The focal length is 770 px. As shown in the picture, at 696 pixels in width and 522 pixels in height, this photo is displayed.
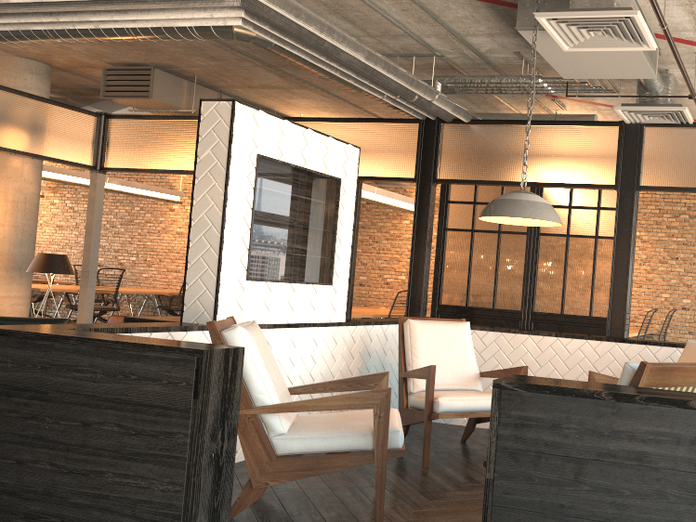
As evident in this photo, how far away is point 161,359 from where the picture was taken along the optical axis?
3.39 metres

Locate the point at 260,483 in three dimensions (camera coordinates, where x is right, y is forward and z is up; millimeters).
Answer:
(-374, 3814, -1023)

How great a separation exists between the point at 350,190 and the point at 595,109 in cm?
326

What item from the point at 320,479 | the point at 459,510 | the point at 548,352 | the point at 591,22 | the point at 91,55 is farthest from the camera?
the point at 91,55

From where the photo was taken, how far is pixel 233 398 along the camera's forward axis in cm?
345

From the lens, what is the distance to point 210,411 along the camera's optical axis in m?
3.34

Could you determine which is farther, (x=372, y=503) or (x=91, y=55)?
(x=91, y=55)

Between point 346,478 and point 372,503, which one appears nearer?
point 372,503

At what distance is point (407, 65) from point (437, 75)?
0.50m

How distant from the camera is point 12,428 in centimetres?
376

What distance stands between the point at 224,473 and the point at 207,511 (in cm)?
16

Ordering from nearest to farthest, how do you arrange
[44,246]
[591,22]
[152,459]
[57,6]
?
[152,459], [591,22], [57,6], [44,246]

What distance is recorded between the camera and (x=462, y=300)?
8.41 metres

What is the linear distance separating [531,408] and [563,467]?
23cm

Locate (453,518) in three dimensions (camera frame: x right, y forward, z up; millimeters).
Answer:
(503, 3802, -1267)

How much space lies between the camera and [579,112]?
798 centimetres

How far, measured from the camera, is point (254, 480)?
12.5 feet

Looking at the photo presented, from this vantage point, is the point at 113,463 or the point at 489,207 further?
the point at 489,207

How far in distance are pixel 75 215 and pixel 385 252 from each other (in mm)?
6448

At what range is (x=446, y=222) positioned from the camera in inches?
337

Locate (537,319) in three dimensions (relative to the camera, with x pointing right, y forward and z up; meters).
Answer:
(1.93, 7.92, -0.61)

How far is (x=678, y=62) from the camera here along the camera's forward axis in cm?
481

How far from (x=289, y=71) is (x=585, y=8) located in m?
4.24
